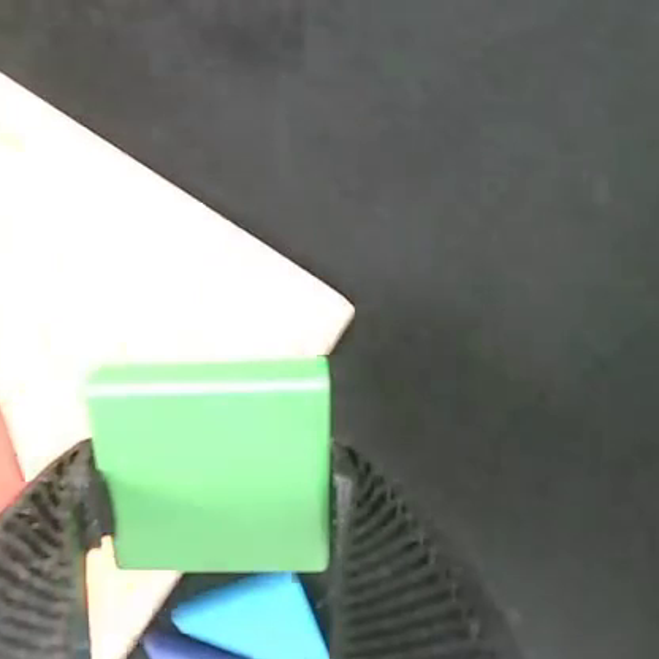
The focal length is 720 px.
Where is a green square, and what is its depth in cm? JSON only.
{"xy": [208, 458], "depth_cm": 11.7}
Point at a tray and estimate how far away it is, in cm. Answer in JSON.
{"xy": [64, 301], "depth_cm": 17.3}
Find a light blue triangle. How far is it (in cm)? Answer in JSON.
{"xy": [255, 620], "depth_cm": 18.6}
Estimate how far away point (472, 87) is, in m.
0.173
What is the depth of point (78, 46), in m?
0.165
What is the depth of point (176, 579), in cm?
19.0
